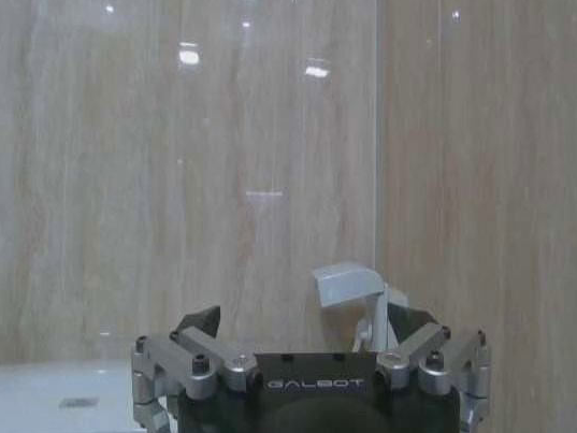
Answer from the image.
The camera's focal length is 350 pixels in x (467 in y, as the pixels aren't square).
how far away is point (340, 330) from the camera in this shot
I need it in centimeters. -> 62.2 centimetres
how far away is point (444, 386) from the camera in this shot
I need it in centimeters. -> 11.6 centimetres
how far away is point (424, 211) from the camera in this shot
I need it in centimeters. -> 53.7 centimetres
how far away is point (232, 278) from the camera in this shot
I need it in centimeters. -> 61.4 centimetres
